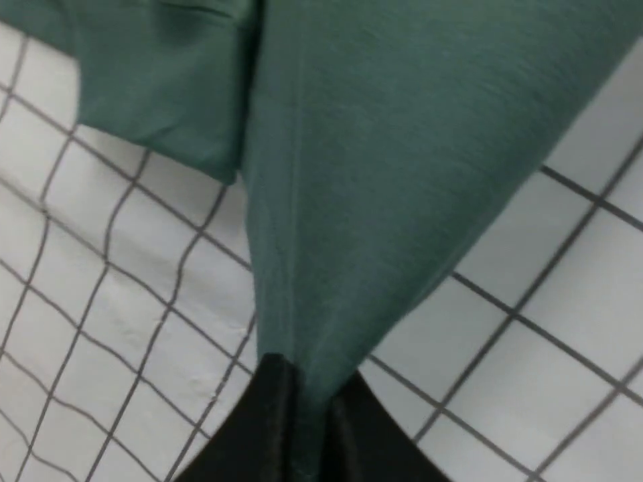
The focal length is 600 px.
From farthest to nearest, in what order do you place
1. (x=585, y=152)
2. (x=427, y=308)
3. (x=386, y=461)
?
(x=427, y=308) > (x=585, y=152) > (x=386, y=461)

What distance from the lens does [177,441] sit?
0.973 feet

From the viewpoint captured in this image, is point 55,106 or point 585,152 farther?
point 55,106

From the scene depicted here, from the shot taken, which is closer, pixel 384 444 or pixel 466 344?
pixel 384 444

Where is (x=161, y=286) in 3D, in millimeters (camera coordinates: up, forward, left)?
(-21, 277, 74)

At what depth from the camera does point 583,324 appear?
206 millimetres

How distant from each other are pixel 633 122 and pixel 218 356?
187 mm

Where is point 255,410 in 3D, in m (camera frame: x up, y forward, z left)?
(-0.026, 0.091, 0.010)

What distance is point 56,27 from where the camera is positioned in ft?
0.867

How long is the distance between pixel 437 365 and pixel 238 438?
0.156m

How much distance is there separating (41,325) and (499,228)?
0.242 m

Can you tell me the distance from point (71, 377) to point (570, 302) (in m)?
0.249

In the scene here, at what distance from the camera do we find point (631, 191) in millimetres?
191

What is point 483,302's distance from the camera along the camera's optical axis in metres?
0.217

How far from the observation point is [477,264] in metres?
0.215

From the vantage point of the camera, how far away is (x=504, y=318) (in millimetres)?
216

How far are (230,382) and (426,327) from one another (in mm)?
98

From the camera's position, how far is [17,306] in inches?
12.75

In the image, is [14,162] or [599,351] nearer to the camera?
[599,351]

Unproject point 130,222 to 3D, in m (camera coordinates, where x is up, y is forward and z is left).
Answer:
(0.008, 0.272, 0.087)

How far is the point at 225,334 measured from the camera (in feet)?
0.879

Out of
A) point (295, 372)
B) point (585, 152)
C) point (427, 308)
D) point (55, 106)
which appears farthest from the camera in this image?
point (55, 106)
